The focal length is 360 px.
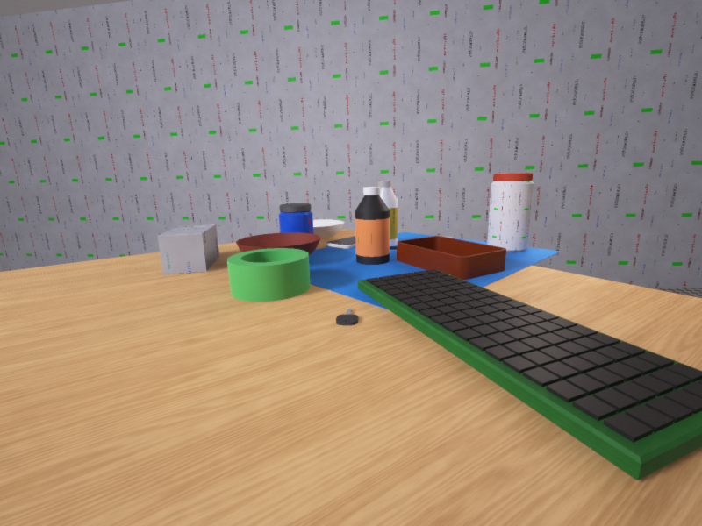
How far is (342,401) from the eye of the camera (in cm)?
25.9

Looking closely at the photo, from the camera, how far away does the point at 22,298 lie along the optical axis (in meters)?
0.51

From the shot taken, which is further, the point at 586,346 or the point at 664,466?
the point at 586,346

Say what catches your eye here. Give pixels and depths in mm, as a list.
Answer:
- keyboard [558, 368]: 262 mm
- tray [450, 261]: 548 mm
- jar [511, 210]: 683 mm
- bottle [372, 229]: 627 mm

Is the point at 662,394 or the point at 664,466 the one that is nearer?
the point at 664,466

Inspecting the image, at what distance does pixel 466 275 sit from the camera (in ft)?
1.77

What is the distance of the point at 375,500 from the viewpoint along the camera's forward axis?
181 millimetres

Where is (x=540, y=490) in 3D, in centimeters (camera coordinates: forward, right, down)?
(18.3, 9.6, 11.5)

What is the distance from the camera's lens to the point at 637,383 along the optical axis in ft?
0.80

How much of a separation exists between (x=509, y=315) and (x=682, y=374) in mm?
134

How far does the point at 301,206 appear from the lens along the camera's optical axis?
29.65 inches

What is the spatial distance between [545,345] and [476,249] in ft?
1.15

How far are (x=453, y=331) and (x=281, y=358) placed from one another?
0.515ft

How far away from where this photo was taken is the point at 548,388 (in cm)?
24.0

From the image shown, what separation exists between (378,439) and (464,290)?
0.26 meters

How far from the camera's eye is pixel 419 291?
0.44 meters

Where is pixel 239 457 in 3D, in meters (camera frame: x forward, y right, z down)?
(0.211, -0.065, 0.113)

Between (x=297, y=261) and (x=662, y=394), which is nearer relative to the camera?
(x=662, y=394)
